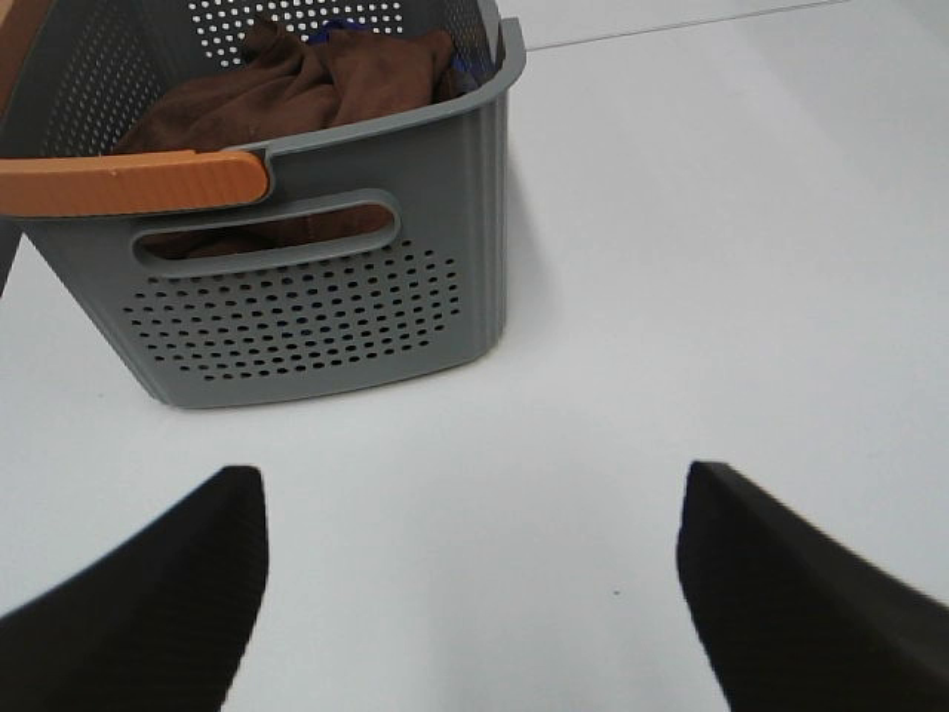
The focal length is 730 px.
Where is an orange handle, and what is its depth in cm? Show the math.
Pixel: (135, 181)
Edges: (132, 154), (135, 213)
Size in pixels = √((135 - 132)² + (213 - 154)²) = 59 px
True size ≈ 2.5 cm
Depth = focal length · true size / size in pixels = 730 · 2.5 / 59 = 30.9 cm
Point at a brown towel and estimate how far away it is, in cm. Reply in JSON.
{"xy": [298, 89], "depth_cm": 49.4}
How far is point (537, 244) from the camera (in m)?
0.53
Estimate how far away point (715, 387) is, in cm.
43.9
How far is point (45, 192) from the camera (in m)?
0.31
